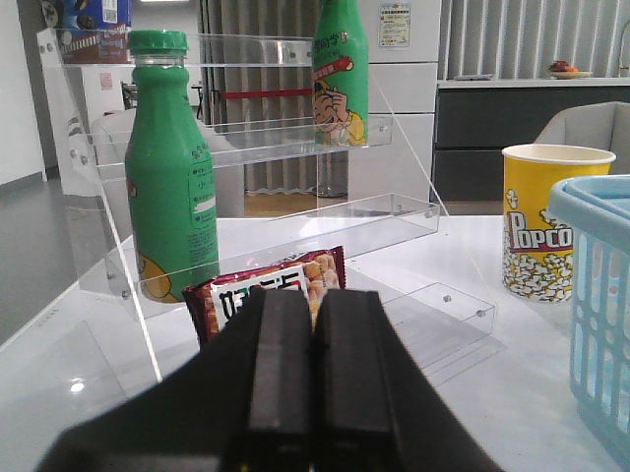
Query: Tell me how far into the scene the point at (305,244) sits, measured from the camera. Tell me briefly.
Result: About 43.9cm from the camera.
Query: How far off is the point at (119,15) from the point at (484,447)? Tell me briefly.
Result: It comes to 47.8cm.
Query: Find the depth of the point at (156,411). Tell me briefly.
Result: The point at (156,411) sits about 6.5cm away.
